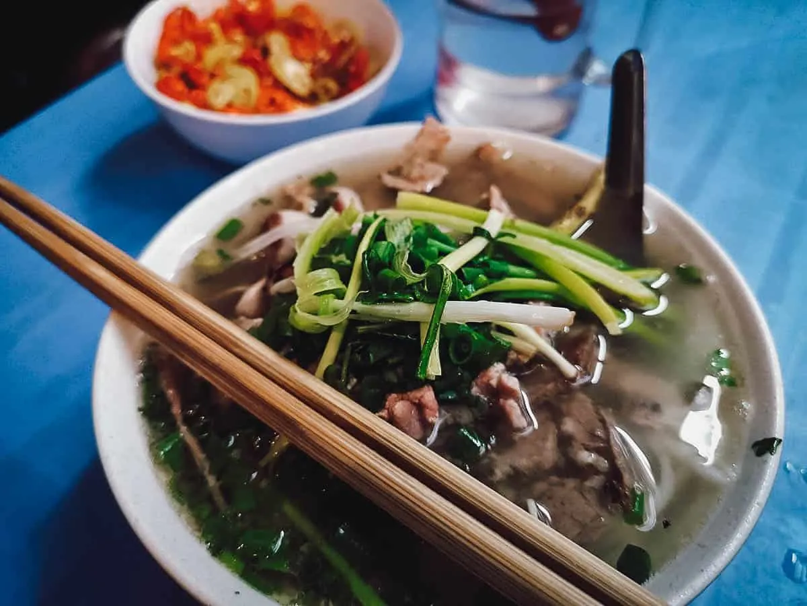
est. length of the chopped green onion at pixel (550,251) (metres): 0.082
